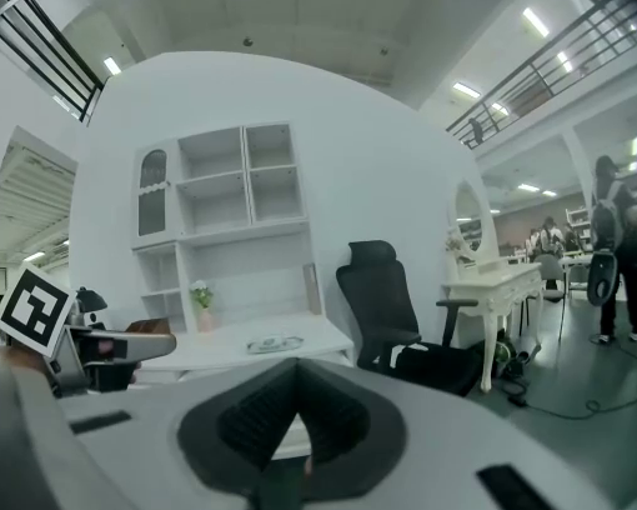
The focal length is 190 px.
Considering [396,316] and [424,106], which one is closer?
[396,316]

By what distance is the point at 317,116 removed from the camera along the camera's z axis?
50.19 inches

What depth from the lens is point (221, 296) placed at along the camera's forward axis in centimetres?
102.3

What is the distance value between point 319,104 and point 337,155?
518 millimetres

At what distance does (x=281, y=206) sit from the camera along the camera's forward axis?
3.776 ft

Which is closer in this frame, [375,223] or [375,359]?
[375,359]

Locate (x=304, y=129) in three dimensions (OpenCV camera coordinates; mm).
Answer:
(-93, -907, 1231)

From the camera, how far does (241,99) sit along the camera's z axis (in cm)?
116.4

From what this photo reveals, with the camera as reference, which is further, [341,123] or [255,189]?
[341,123]

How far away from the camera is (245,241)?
3.576 ft

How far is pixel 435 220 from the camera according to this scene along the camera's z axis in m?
1.383

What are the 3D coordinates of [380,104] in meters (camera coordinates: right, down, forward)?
(0.576, -1.376, 1.454)

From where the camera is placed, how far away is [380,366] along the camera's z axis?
30.09 inches

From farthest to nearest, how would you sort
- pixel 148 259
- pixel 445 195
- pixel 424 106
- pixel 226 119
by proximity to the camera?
pixel 424 106, pixel 445 195, pixel 226 119, pixel 148 259

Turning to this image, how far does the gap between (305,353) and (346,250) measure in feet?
2.513

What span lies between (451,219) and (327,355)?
1517 millimetres

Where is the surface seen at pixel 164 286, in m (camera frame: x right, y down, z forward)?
(-0.948, 0.185, 0.942)

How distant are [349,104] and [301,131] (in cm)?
56.2

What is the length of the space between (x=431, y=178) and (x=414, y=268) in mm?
807

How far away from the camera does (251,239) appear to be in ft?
3.602

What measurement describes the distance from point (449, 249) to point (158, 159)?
2.041 meters

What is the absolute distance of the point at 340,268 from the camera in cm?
106.5

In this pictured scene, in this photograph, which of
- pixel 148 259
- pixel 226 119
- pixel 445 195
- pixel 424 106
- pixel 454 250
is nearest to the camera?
pixel 148 259
